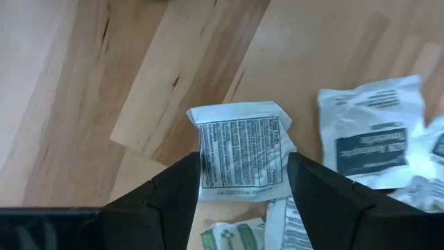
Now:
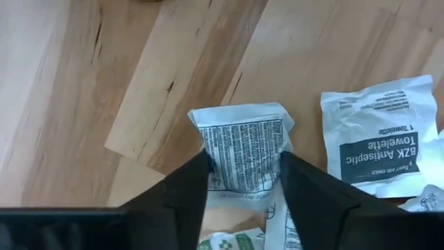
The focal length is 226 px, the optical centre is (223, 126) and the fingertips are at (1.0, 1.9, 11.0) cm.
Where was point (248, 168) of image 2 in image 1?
[245, 162]
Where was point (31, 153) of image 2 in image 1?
[36, 145]
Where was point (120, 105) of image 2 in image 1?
[126, 99]
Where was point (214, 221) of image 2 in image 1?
[214, 212]
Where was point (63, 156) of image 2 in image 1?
[70, 149]
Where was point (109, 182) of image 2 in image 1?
[113, 173]
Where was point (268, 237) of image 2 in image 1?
[268, 227]
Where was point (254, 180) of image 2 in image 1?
[251, 174]
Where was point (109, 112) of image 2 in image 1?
[115, 105]
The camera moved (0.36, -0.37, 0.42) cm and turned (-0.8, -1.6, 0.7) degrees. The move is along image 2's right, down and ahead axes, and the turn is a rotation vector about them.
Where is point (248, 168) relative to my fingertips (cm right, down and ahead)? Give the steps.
Same point in image 1: (245, 162)
Lens distortion: small, but there's too little parallax to triangulate reliably
Depth by eye ≈ 9.0 cm
Right of the camera = (x - centre x) × depth / focal length = (248 - 223) × 9.0 / 226 = 1.0 cm
Down from the camera = (y - centre y) × depth / focal length = (168 - 126) × 9.0 / 226 = 1.7 cm
Offset = (right, down, depth) - fingertips = (1.0, 1.7, 9.0) - (1.0, 1.9, 11.0) = (0.0, -0.2, -2.0) cm
Between the fingers? yes
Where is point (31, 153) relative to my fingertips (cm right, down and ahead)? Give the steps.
Same point in image 1: (36, 145)
Lens distortion: small
With the camera's turn undone = (36, 145) rotated by (0.8, 1.6, -0.7) degrees = (47, 144)
Shift in x = 47 - 31 = 16 px
Pixels from centre = 47 - 223 = -176 px
Depth = (focal length × move right - pixels from centre × move ahead) / shift = (226 × 0.36 - (-176) × 0.42) / 16 = (81.36 - (-73.92)) / 16 = 155.28 / 16 = 9.7 cm
Right of the camera ≈ -8.4 cm
Down from the camera ≈ 1.2 cm
Offset = (right, down, depth) - fingertips = (-8.4, 1.2, 9.7) - (1.0, 1.9, 11.0) = (-9.4, -0.7, -1.3) cm
Between the fingers? no
